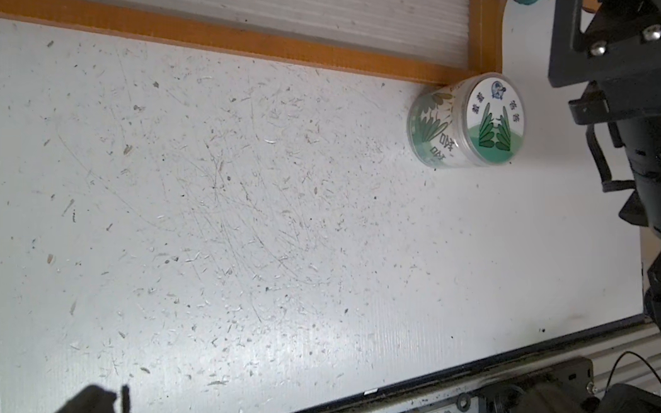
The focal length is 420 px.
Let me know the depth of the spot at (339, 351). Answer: Around 429 mm
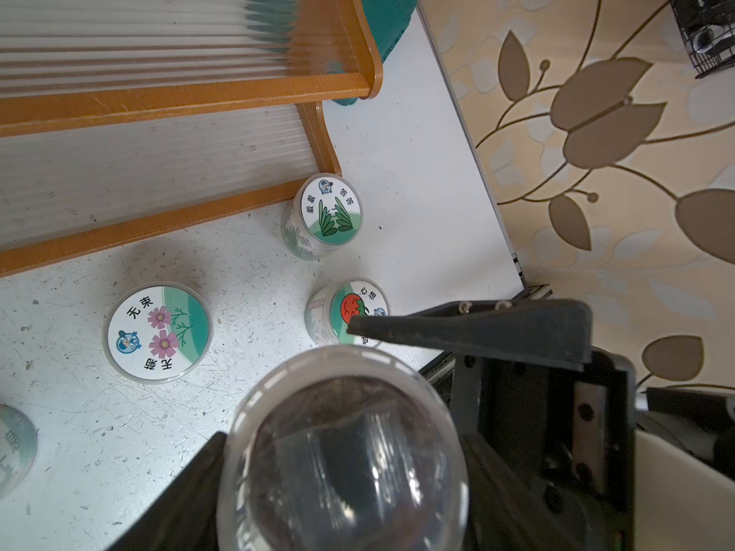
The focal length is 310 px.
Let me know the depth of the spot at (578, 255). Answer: Around 628 mm
